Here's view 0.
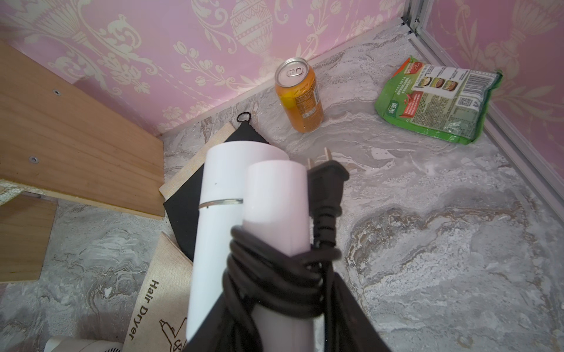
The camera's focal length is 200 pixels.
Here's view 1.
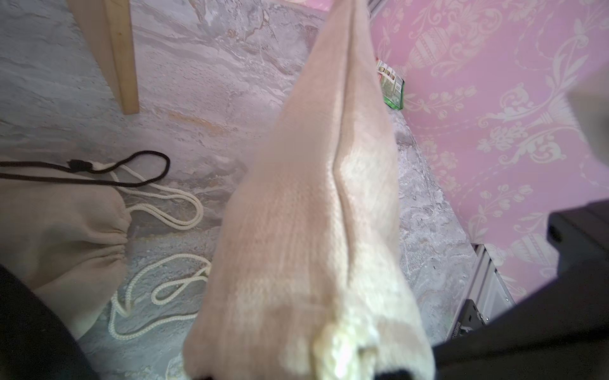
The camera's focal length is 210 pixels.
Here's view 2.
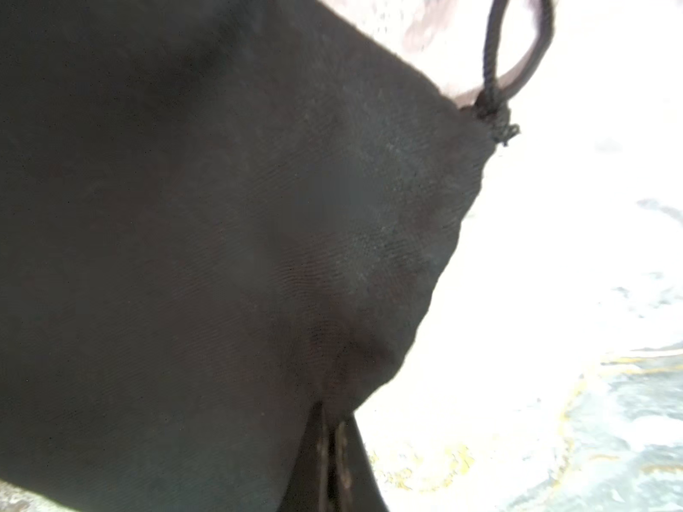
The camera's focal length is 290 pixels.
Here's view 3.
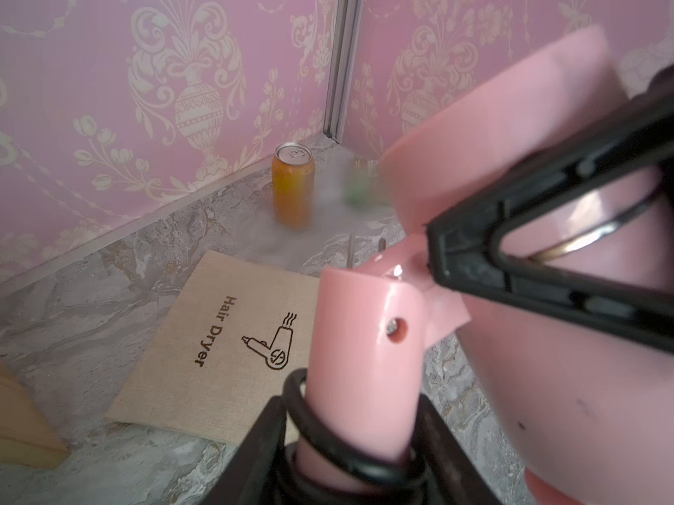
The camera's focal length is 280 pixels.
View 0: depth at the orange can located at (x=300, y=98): 29.9 cm
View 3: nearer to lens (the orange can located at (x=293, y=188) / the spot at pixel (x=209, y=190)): the orange can located at (x=293, y=188)
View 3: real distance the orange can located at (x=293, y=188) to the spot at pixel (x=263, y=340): 20.4 cm
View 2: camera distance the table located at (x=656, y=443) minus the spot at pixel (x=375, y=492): 5.9 cm
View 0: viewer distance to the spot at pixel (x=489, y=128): 29.5 cm
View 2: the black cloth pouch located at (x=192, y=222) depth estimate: 11.1 cm
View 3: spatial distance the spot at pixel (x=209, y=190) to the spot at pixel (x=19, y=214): 23.0 cm
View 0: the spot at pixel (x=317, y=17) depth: 40.4 cm
